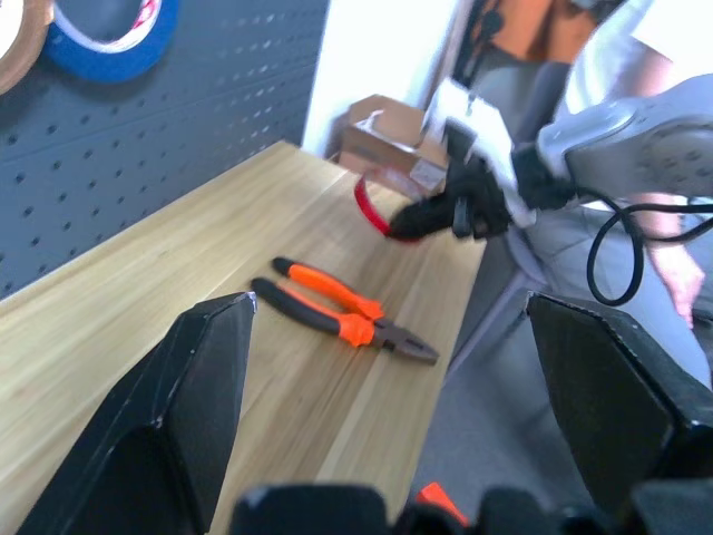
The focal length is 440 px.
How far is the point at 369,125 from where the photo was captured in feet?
3.86

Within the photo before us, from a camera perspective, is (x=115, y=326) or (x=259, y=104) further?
(x=259, y=104)

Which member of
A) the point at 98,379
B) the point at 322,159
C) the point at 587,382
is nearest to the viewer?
the point at 587,382

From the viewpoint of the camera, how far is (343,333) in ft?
1.11

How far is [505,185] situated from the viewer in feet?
0.99

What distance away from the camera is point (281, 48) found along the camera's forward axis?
468 millimetres

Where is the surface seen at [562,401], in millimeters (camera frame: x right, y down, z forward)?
(42, 27, 88)

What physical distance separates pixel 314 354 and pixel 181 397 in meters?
0.27

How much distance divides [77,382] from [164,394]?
246mm

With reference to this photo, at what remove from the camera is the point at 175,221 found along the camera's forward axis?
15.58 inches

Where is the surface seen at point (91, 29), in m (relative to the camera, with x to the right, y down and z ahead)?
(-0.154, -0.141, 0.253)

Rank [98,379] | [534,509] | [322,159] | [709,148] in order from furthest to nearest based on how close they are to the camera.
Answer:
[322,159] → [98,379] → [709,148] → [534,509]

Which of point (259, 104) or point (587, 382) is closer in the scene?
point (587, 382)

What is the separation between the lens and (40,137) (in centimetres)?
25.9

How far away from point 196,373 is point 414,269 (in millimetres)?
380

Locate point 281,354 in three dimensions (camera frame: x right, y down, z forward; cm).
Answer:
(-5.3, 6.1, 31.8)

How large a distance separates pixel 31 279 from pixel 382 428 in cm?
26.3

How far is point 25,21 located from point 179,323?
21.3cm

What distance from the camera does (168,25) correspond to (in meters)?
0.29

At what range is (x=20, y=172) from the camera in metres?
0.26

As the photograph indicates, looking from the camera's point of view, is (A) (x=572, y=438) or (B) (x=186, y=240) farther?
(B) (x=186, y=240)

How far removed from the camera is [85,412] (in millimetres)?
248

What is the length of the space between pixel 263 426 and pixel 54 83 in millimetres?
239
